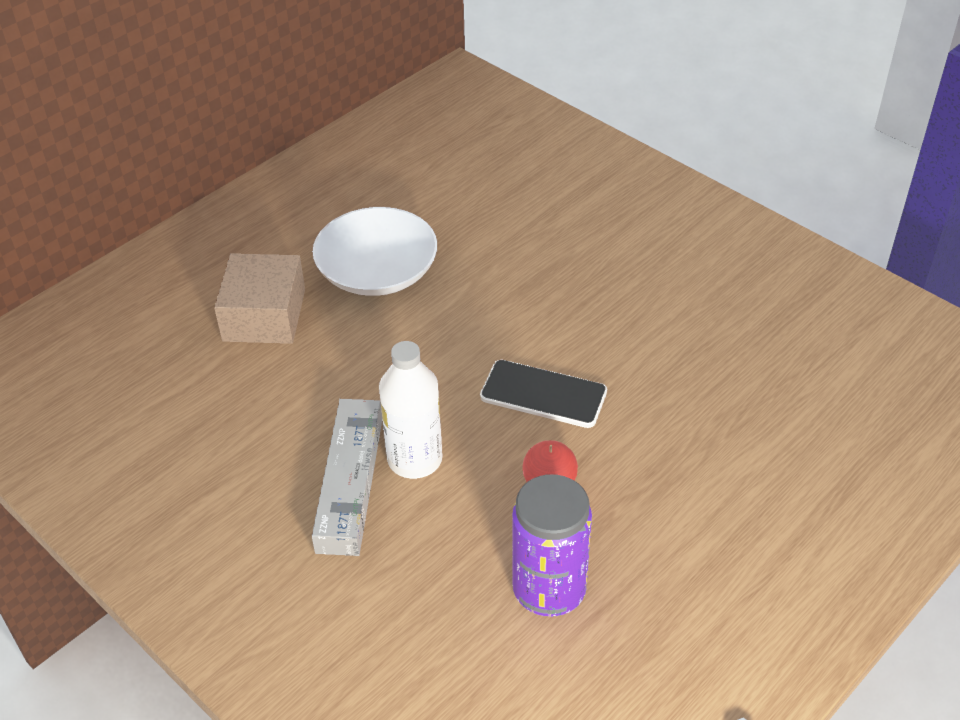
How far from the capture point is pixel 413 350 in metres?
1.333

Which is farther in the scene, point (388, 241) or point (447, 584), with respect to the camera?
point (388, 241)

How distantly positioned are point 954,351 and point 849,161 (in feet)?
4.767

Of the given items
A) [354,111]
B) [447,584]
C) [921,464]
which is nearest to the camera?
[447,584]

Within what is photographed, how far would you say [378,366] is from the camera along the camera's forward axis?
1560mm

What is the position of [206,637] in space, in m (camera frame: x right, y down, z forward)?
(-0.281, 0.285, 1.300)

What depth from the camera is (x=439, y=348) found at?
5.181 ft

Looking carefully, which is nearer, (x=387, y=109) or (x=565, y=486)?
(x=565, y=486)

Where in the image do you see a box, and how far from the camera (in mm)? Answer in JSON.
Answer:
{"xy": [260, 298], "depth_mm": 1560}

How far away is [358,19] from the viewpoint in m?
1.843

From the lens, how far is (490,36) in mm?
3306

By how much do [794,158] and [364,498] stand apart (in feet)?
6.131

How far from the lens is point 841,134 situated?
298.7 centimetres

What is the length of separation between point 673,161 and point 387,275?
468 millimetres

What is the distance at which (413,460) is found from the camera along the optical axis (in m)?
1.414

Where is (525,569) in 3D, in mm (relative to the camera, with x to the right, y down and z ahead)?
(45, 209, 1260)

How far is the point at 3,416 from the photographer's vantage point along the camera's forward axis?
1.514 m

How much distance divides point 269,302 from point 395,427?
282mm
